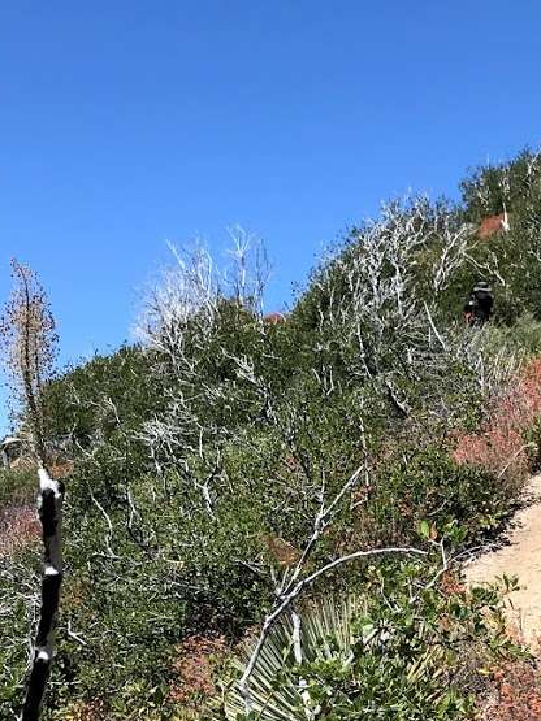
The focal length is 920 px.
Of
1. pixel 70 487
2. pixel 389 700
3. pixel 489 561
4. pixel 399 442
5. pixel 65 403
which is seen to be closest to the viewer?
pixel 389 700

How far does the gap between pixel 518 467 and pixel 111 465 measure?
694cm

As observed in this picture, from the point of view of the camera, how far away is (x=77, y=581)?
10.8m

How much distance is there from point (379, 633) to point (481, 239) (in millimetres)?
19009

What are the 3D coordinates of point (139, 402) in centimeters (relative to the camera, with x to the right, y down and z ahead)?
(-217, 75, 1637)

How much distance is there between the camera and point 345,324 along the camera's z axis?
1458cm

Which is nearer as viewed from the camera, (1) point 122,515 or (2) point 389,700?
(2) point 389,700

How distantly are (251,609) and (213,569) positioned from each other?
56cm

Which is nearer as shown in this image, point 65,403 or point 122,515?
point 122,515

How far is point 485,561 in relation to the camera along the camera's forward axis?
8401mm

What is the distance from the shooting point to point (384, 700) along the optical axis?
3052 millimetres

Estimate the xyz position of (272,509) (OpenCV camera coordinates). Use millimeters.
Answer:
(41, 1537, 9446)

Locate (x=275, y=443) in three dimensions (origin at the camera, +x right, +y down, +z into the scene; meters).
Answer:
(0.08, 0.98, 10.78)

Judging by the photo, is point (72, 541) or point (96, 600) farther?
point (72, 541)

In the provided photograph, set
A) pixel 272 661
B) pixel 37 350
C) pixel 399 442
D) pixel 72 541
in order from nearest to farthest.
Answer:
pixel 37 350 < pixel 272 661 < pixel 399 442 < pixel 72 541

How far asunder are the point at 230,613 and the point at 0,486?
11313mm

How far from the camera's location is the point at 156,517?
1025 centimetres

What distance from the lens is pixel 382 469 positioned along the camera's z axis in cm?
941

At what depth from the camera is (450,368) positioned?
484 inches

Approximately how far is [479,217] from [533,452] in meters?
16.6

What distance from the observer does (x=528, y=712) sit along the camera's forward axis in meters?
4.92

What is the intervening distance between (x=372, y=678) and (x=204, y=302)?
1588cm

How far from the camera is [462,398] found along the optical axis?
10953 mm
